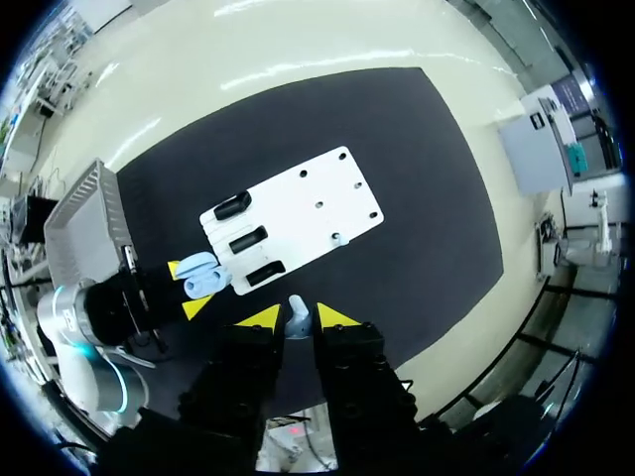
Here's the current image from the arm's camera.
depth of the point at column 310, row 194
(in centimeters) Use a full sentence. The range from the camera to the point at column 310, row 194 is 35.6 cm.
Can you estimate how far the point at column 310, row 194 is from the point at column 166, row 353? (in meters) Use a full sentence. Measured point to point, the point at column 166, row 353 and the point at column 310, row 194 are 0.446 m apart.
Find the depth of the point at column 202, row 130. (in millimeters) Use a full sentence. Along the camera's viewing axis, the point at column 202, row 130 is 344 mm out.
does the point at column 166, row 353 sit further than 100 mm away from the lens yes
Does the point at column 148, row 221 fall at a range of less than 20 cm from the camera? no
